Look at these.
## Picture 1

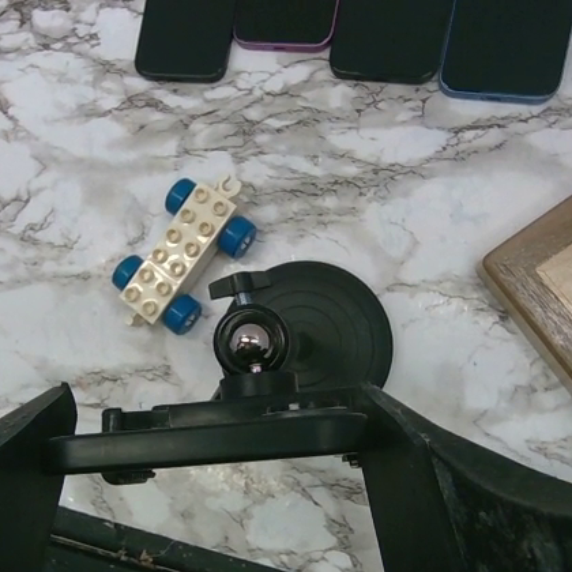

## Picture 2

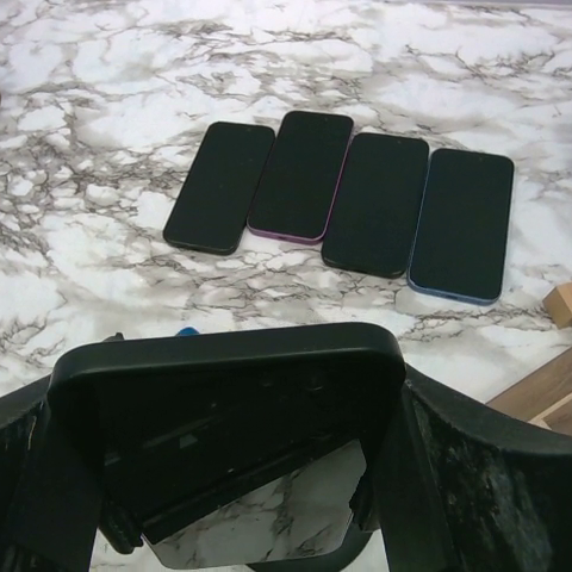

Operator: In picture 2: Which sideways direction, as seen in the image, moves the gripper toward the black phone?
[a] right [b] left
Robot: [a]
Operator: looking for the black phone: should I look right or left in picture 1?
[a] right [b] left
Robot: [a]
